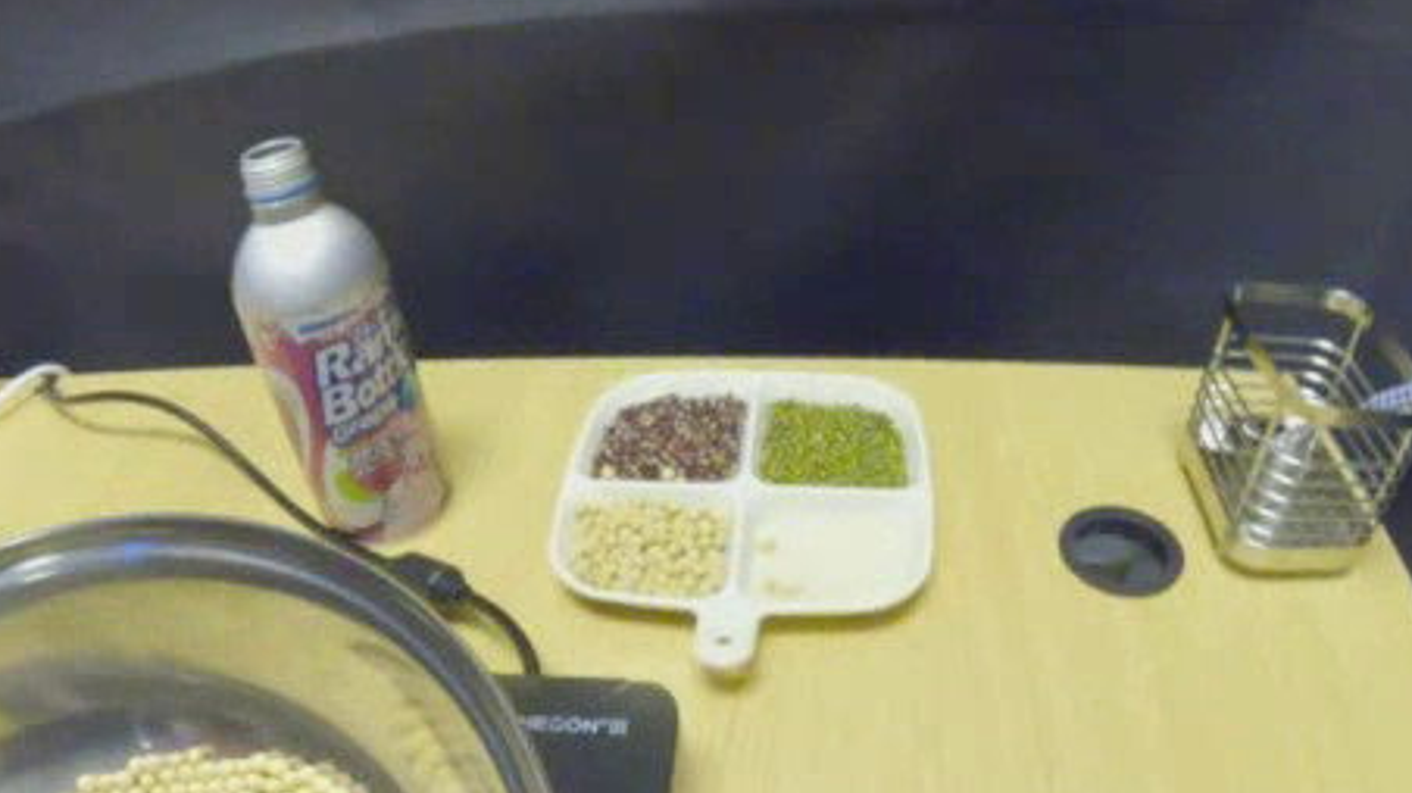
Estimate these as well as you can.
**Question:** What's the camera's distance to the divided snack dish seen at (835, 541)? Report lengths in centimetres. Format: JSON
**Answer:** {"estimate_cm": 39.8}

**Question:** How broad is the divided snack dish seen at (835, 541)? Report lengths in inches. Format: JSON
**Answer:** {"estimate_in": 6.2}

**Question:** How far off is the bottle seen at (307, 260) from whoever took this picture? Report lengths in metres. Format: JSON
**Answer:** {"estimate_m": 0.352}

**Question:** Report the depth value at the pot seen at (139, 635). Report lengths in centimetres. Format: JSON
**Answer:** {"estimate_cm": 26.7}

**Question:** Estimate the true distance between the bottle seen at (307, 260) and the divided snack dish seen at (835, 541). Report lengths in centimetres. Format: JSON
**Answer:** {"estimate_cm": 24.0}

